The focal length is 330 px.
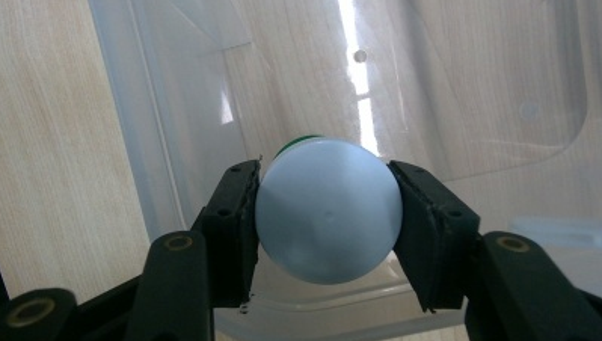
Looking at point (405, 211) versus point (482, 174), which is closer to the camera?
point (405, 211)

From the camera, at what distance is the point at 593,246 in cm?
17.8

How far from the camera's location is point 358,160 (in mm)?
87

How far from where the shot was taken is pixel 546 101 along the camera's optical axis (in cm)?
16.8

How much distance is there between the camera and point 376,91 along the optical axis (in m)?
0.17

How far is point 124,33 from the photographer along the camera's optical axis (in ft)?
0.53

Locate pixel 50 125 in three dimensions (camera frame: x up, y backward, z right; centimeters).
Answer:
(2.4, -16.9, -13.3)

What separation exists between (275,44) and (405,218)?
114 mm

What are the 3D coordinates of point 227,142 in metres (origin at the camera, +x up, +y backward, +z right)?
(0.015, -0.170, -0.039)

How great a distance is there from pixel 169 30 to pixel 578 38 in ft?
0.67

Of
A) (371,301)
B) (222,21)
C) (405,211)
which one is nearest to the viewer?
(405,211)

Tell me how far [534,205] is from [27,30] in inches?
10.99

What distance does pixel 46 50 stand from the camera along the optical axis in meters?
0.16

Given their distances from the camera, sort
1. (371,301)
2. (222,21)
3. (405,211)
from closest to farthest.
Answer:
(405,211)
(222,21)
(371,301)

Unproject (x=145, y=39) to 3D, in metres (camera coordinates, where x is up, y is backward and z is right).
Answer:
(0.066, -0.163, -0.079)

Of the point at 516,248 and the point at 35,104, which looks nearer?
the point at 516,248

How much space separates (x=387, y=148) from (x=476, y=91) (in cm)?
5.3

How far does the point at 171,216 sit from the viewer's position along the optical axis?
17.6cm

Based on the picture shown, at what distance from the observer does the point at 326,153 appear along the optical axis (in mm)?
86

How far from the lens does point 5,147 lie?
171 mm

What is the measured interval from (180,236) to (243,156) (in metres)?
0.10

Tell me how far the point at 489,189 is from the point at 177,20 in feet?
0.60
